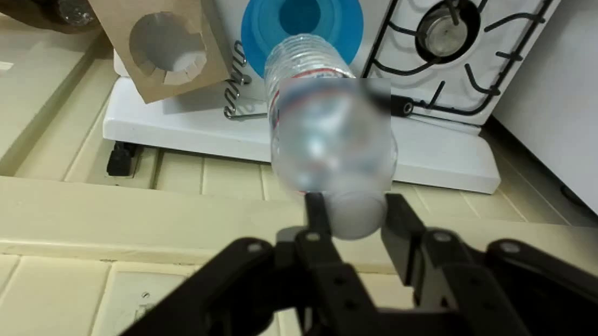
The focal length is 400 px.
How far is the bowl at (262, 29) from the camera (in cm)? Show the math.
Actual size: about 11.9 cm
Edge pixels: (241, 33), (362, 15)
Size in pixels = sqrt((362 - 241)^2 + (33 - 15)^2) = 122 px
Depth = focal length * actual size / size in pixels = 400 * 11.9 / 122 = 39.0 cm
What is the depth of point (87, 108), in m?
0.632
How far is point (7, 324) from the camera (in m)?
0.332
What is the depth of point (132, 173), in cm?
50.2
